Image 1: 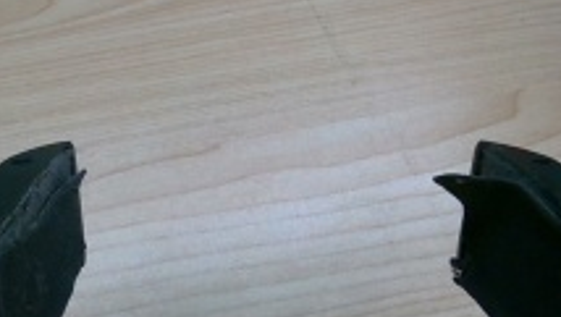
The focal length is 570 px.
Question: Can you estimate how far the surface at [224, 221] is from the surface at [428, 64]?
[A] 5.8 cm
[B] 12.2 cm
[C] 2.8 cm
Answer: [B] 12.2 cm

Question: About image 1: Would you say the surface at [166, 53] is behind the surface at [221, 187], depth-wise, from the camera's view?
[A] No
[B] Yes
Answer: [B] Yes

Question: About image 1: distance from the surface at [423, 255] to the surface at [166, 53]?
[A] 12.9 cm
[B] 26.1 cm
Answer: [A] 12.9 cm

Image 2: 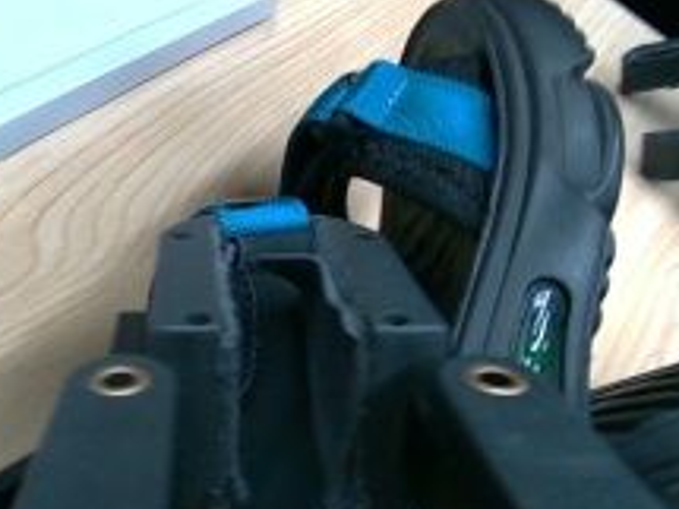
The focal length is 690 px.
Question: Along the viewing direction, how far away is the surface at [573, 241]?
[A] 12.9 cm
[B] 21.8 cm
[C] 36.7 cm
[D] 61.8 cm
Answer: [A] 12.9 cm

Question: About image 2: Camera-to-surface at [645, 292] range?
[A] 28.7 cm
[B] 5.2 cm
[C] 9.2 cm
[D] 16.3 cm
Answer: [A] 28.7 cm

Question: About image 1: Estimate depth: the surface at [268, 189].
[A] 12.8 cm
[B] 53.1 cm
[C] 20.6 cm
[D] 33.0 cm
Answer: [C] 20.6 cm

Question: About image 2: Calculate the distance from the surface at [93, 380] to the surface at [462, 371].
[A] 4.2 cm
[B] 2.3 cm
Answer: [A] 4.2 cm

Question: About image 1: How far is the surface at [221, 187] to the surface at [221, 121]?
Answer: 3.0 cm.

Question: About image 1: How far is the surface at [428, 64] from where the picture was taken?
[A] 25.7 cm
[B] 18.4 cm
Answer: [A] 25.7 cm

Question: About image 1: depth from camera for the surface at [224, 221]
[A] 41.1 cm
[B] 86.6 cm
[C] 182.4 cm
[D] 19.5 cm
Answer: [D] 19.5 cm

